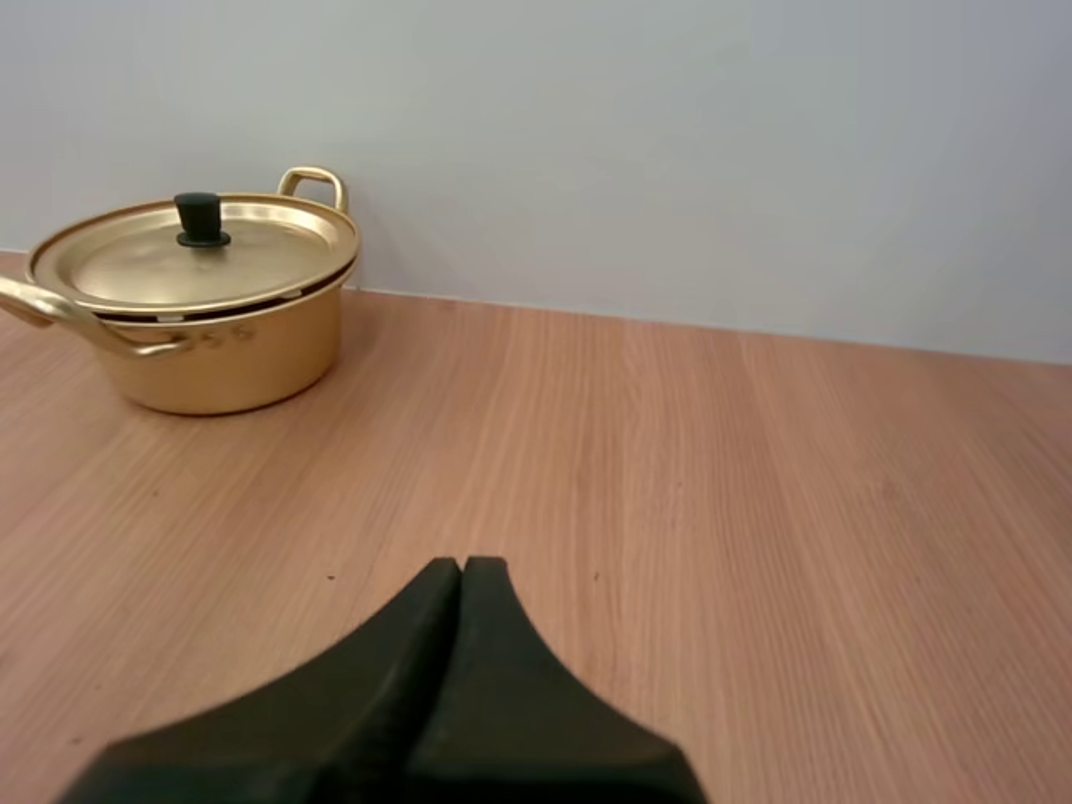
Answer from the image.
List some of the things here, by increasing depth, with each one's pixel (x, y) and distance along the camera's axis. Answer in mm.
1. gold pot: [196, 302], 307 mm
2. gold pot lid: [193, 252], 347 mm

